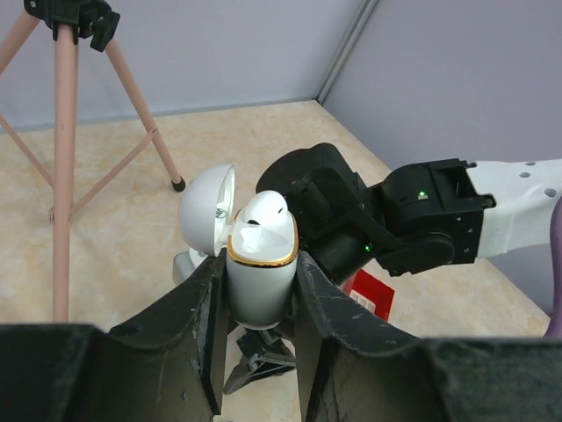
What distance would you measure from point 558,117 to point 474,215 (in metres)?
0.596

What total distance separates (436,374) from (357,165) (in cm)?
84.6

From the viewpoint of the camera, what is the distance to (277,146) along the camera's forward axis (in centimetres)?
78.4

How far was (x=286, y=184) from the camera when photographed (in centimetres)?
28.6

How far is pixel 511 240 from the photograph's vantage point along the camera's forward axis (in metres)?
0.290

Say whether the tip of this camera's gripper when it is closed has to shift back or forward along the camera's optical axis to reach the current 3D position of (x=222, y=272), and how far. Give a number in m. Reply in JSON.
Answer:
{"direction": "back", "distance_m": 0.033}

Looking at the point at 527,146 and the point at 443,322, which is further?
the point at 527,146

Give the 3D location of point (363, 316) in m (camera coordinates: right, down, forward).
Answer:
(0.018, 0.023, 0.085)

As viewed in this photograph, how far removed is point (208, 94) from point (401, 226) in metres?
0.609

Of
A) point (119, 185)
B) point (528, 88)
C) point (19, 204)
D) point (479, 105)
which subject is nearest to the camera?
point (19, 204)

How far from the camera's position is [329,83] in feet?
3.334

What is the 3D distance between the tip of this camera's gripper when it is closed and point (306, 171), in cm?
14.3

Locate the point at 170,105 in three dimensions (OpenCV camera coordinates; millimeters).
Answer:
(-220, -209, 742)

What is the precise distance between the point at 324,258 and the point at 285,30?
2.114 ft

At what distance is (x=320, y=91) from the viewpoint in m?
1.038

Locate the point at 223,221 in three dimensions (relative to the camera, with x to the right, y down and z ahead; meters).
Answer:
(-0.019, 0.003, 0.125)

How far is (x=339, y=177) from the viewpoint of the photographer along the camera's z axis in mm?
279

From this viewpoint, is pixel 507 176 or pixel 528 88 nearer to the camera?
pixel 507 176

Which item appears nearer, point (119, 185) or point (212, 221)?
point (212, 221)

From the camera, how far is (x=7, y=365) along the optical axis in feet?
0.100

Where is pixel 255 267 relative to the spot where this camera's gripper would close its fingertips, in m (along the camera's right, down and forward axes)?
(0.001, -0.003, -0.038)

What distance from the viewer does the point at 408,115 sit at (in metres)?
0.902

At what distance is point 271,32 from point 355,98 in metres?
0.308

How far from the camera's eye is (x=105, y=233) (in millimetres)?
484

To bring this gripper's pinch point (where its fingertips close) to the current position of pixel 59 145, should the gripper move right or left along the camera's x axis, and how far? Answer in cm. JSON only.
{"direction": "left", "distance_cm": 17.1}

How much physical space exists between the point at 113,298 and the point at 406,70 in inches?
30.78

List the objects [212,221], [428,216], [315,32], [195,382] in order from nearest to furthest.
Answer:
[195,382], [212,221], [428,216], [315,32]
